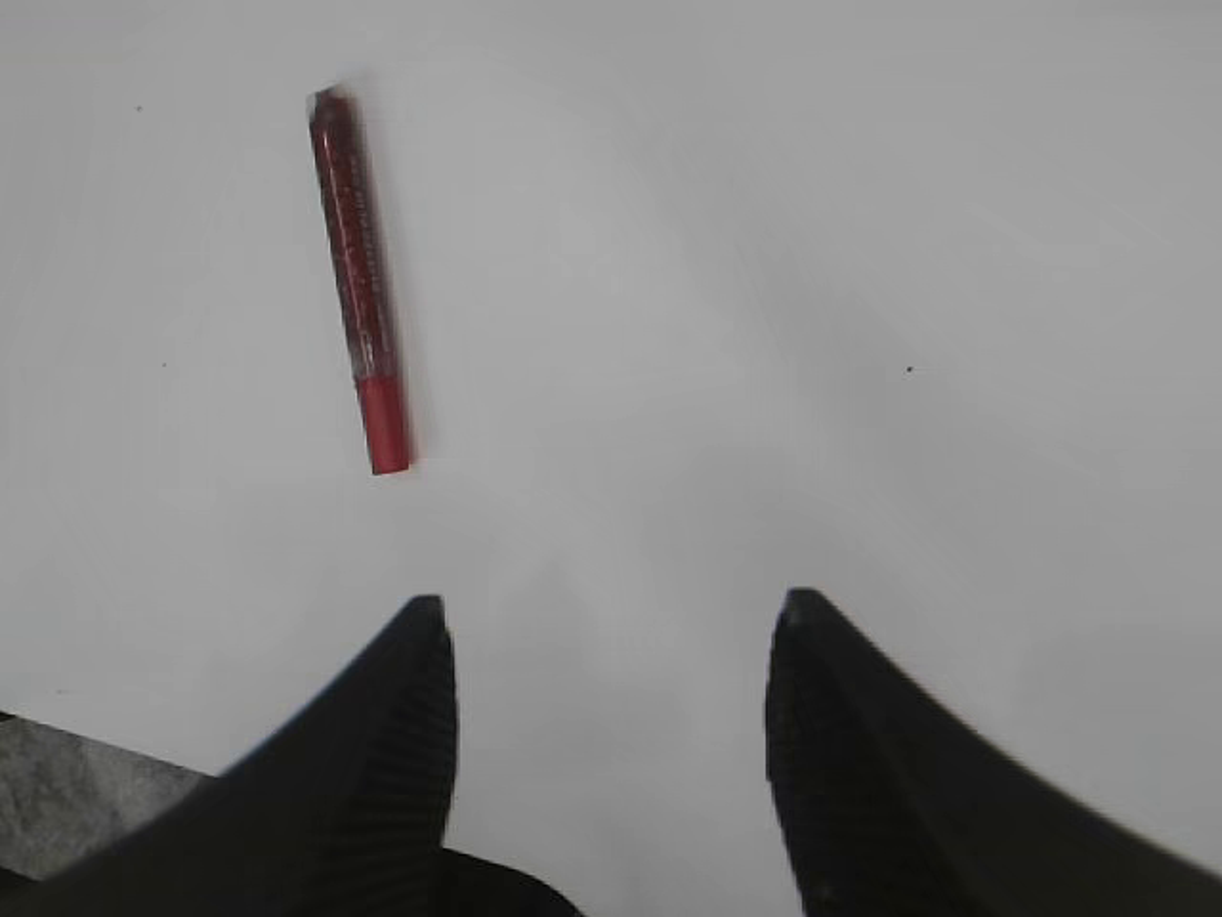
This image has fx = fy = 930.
Quick check: width of the red glue pen? Tell me briefly.
=> I'd put it at 0.6 in.
i need the depth for the red glue pen
Tell me briefly.
=> Looks like 12.2 in.
I need the length of the red glue pen. Tell me briefly.
=> About 5.1 in, I think.
